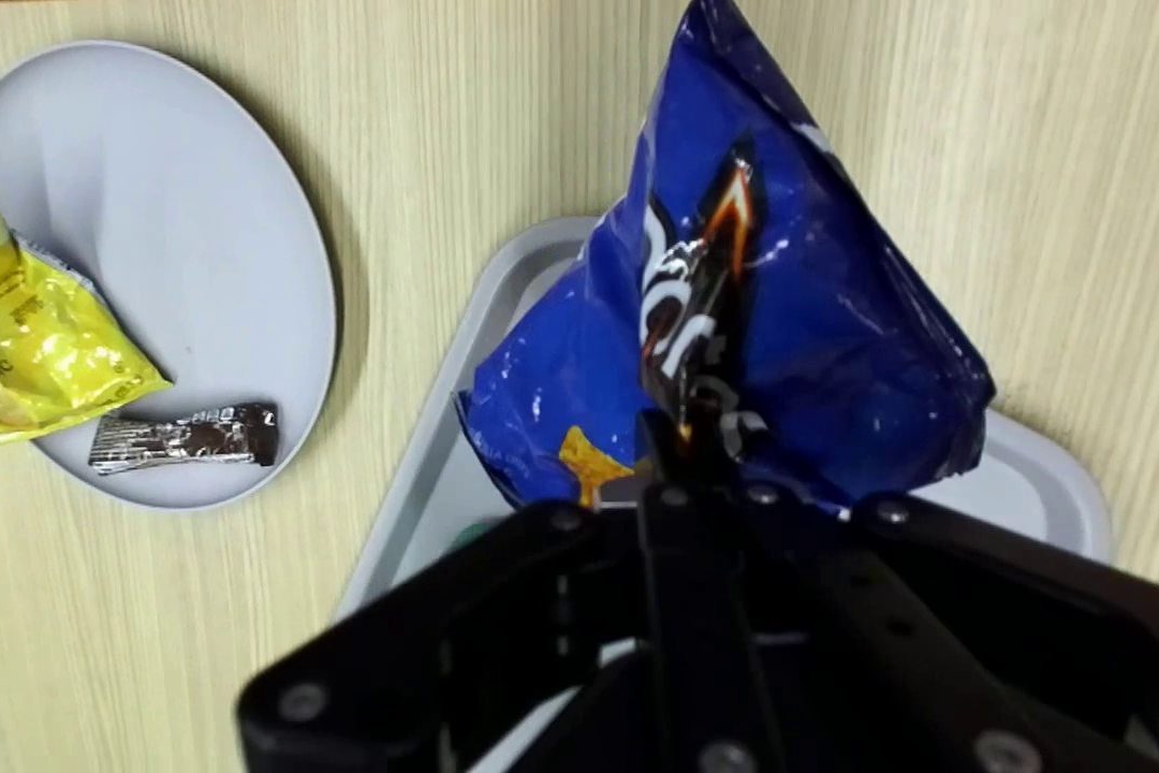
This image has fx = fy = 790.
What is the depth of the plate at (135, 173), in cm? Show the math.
Actual size ≈ 26.6 cm
Edges: (77, 42), (232, 501)
Size in the image = √((232 − 77)² + (501 − 42)²) = 484 px
Distance from the camera = focal length × actual size ÷ size in the image = 790 × 26.6 ÷ 484 = 43.4 cm
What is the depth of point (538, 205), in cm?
38.2
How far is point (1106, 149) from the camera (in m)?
0.311
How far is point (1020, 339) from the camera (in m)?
0.337
